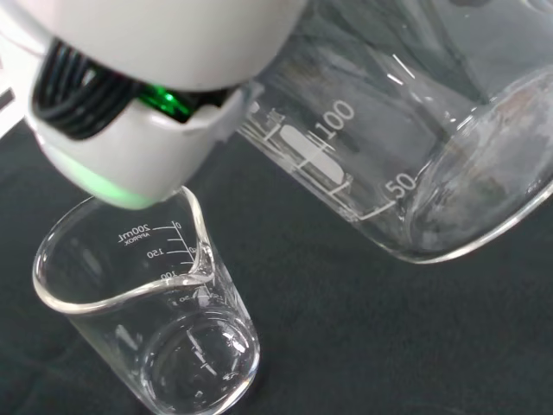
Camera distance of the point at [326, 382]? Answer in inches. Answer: 9.7 in.
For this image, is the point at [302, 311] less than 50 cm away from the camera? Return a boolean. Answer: true
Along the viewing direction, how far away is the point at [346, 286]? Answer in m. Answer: That's 0.281 m.
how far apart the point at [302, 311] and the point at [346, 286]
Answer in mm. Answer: roughly 27 mm
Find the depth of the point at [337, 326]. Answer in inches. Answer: Maybe 10.5 in.
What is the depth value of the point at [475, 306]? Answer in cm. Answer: I'd say 25.6 cm.
